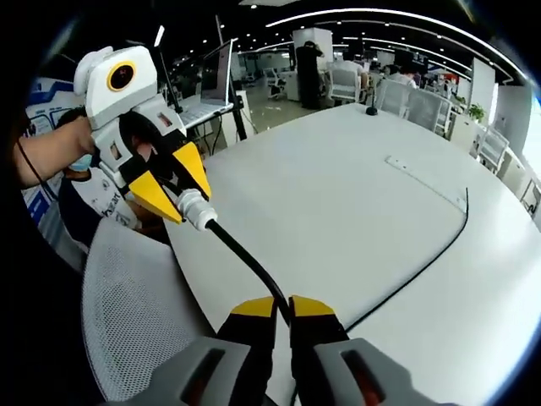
[request] Compute the norm of the vector from the surface at column 270, row 160 to the surface at column 302, row 199.
[reply] 18.9 cm.
[request] Who's farther from the camera here, the surface at column 270, row 160 or the surface at column 225, row 136?
[reply] The surface at column 225, row 136.
[request] Judging by depth only, is the surface at column 428, row 231 nearer to the viewer than the surface at column 354, row 147?
[reply] Yes.
